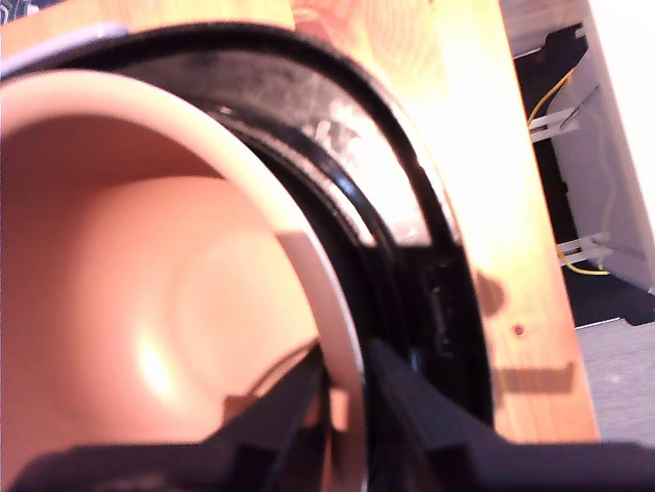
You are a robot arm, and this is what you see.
* **range to point (493, 310):** 28.3 centimeters
* **range to the rice cooker located at (416, 195):** 14.2 centimeters
* **range to point (432, 440):** 7.9 centimeters
* **range to point (311, 85):** 14.7 centimeters
* **range to point (345, 22):** 28.6 centimeters
* **range to point (449, 168):** 28.2 centimeters
* **point (570, 429) distance from lens:** 27.9 centimeters
